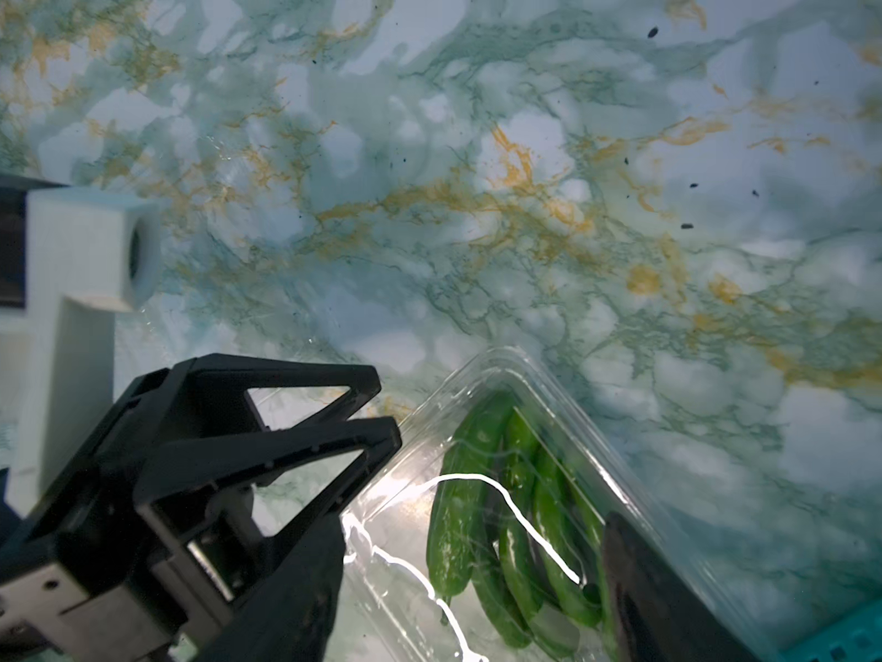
(1) How should I move — left/right, up/down — so the gripper aims at the teal basket at (874, 633), in inches? Reply in plain English.
Solution: Slide 6.2 inches right and 2.9 inches down.
(2) how far in front of the tool tip is the teal basket at (874, 633), along the approach
Use inches. Reply in plain English.
Solution: About 0.6 inches along the axis.
